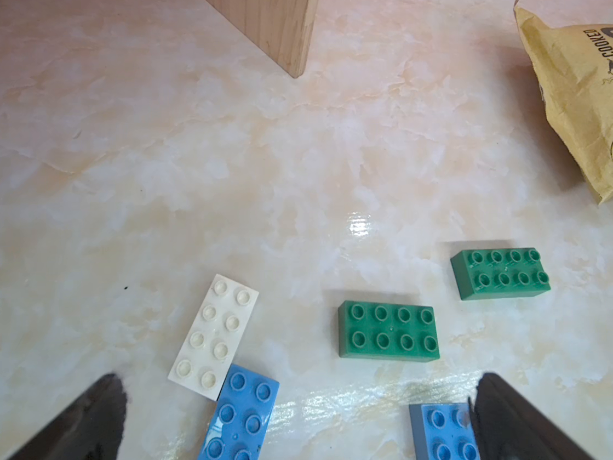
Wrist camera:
tool-frame move to the blue brick at (232, 439) ... 3.9 centimeters to the left, 12.3 centimeters down, 5.9 centimeters forward
gripper tip distance to the white brick at (213, 336) ... 14.8 centimeters
